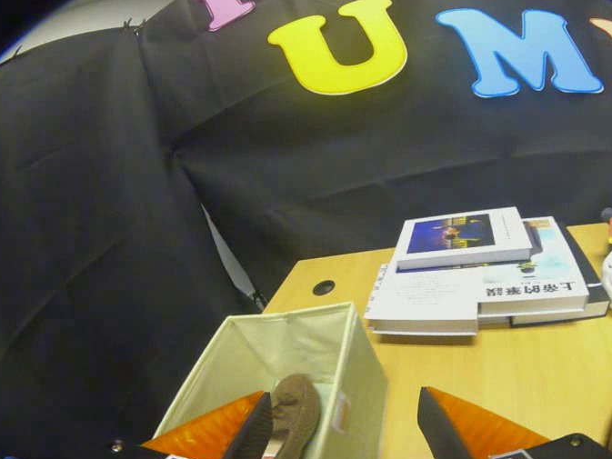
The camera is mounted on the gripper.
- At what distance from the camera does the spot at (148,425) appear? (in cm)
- 61 centimeters
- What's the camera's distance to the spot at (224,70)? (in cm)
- 74 centimeters
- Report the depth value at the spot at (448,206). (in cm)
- 68 centimeters
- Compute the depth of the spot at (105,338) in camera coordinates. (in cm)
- 62 centimeters
